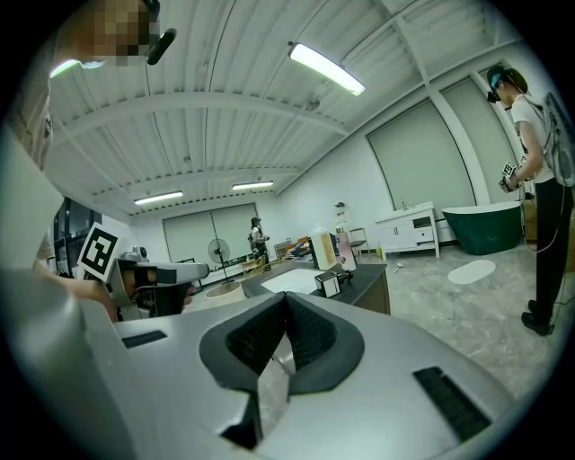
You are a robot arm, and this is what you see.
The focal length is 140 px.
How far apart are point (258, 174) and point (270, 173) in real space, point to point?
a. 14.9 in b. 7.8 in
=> a
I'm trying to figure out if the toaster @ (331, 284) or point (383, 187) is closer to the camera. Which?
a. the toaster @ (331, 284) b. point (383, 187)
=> a
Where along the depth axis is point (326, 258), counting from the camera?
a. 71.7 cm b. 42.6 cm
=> a
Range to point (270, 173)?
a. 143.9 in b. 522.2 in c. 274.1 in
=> a
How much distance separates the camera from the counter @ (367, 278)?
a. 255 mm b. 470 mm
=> b
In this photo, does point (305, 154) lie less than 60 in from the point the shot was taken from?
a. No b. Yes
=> a
